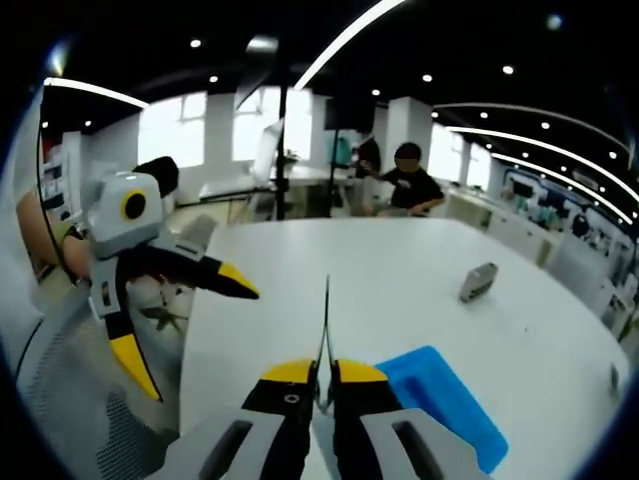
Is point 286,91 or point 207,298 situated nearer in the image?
point 207,298

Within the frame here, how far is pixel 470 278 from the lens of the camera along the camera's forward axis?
0.35 meters

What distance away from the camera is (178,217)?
296.0cm

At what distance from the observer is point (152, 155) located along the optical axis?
2.86m

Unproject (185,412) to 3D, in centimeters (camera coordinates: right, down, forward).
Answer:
(-15.1, 17.2, 14.8)

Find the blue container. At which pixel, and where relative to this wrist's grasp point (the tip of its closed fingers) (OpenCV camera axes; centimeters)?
(444,404), offset (13.1, 10.2, 3.7)

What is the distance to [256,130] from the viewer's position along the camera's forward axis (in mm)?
3373

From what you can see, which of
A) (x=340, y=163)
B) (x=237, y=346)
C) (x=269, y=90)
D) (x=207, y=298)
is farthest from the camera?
(x=269, y=90)

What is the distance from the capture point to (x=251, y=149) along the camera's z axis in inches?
137.72

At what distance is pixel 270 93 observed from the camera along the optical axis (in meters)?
3.10

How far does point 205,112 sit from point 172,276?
437.1cm

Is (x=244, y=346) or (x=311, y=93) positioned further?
(x=311, y=93)

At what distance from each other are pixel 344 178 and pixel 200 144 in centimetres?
304.0

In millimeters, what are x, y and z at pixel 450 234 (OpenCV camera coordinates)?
(525, -86, 753)

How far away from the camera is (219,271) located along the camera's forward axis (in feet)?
0.62

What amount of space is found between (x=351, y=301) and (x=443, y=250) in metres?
0.42

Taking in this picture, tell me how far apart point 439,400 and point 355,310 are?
0.20 meters

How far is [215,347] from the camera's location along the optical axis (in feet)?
0.80

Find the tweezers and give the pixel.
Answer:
(325, 321)
